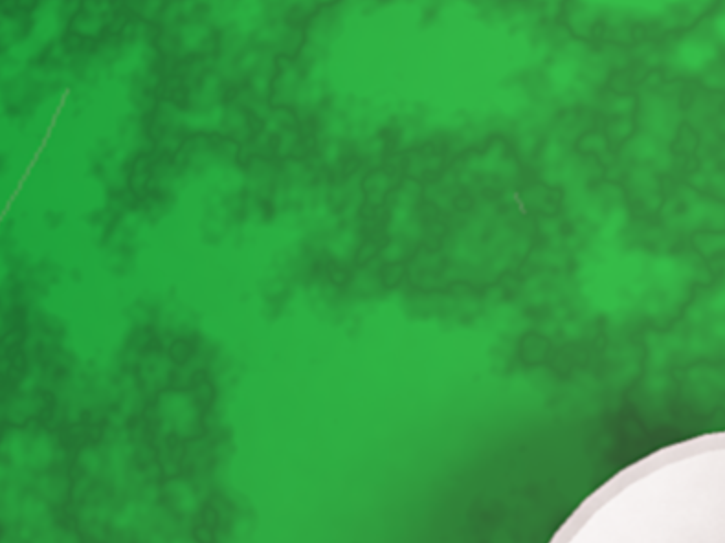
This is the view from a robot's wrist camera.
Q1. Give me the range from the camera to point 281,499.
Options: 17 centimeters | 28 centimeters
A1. 28 centimeters

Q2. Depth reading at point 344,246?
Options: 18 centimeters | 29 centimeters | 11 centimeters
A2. 29 centimeters

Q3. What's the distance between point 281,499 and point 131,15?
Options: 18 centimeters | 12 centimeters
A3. 12 centimeters

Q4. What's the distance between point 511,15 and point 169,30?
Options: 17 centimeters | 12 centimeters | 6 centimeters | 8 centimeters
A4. 8 centimeters

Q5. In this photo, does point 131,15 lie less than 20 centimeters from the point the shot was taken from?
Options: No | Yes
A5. No

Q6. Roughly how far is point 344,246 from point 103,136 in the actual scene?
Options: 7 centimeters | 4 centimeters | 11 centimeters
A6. 7 centimeters

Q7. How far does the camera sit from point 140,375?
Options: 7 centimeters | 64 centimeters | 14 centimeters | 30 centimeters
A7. 30 centimeters

